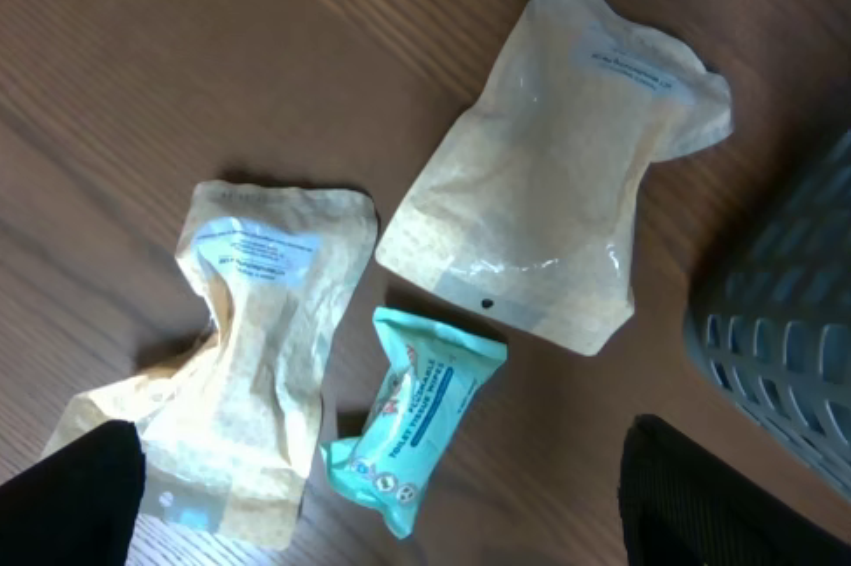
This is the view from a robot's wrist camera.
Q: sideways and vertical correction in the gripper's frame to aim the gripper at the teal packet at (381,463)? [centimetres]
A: Move the gripper 2.0cm to the right and 17.9cm down.
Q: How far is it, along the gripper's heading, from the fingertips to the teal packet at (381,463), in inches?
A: 6.6in more.
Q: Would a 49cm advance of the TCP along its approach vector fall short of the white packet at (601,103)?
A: Nope
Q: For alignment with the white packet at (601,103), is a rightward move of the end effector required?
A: Yep
